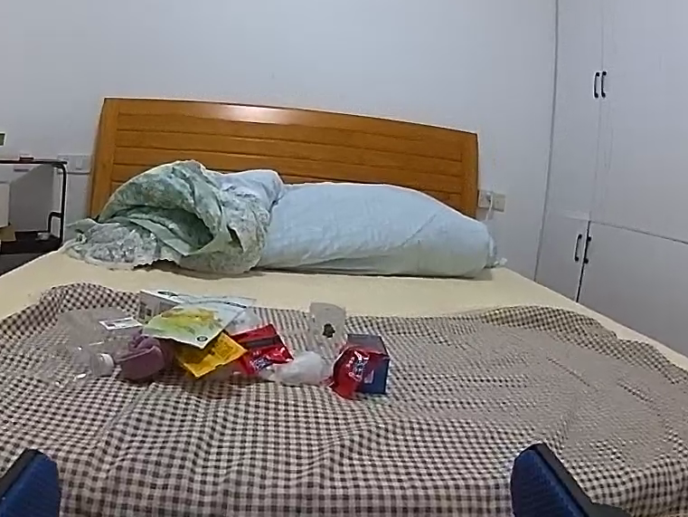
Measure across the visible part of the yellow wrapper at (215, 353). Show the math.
Physical span ≈ 9.4 cm
Edges: (178, 362), (243, 348)
Span in pixels = √((243 − 178)² + (362 − 348)²) = 66 px
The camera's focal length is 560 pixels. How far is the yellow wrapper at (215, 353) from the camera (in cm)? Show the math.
Distance from the camera = focal length × physical span / span in pixels = 560 × 9.4 / 66 = 79.8 cm
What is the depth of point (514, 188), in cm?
257.8
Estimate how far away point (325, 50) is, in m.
2.374
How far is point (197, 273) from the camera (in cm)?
159.7
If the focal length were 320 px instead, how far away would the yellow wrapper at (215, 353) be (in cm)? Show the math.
Distance from the camera = focal length × physical span / span in pixels = 320 × 9.4 / 66 = 45.6 cm
